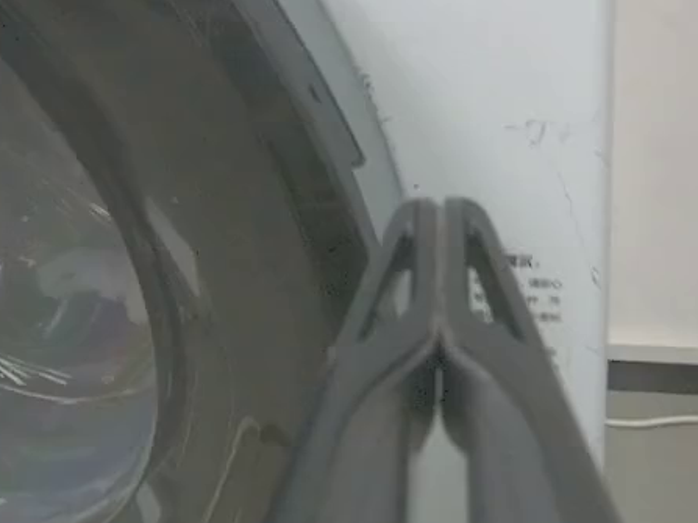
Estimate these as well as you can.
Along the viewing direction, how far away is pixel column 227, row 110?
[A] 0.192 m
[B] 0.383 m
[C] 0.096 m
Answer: [A] 0.192 m
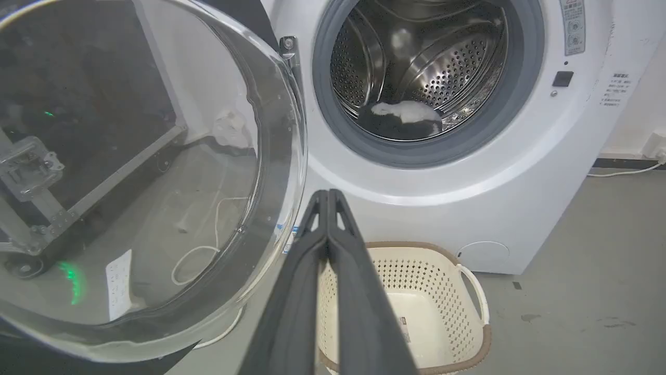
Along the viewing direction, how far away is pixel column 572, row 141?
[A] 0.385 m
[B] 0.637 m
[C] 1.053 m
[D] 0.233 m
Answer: [A] 0.385 m
